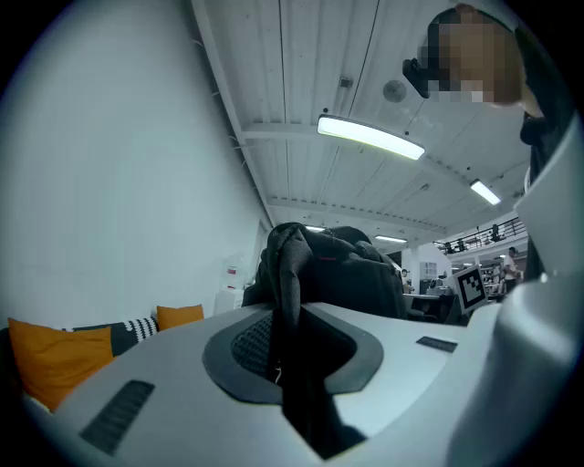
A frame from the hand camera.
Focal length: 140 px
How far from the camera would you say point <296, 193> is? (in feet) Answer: 9.8 ft
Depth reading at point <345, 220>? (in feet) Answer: 13.0 ft
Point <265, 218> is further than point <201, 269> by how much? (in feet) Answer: 8.7 ft
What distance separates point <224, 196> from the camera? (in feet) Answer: 5.5 ft
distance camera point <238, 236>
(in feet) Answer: 7.4 ft
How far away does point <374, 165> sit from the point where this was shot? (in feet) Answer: 5.9 ft
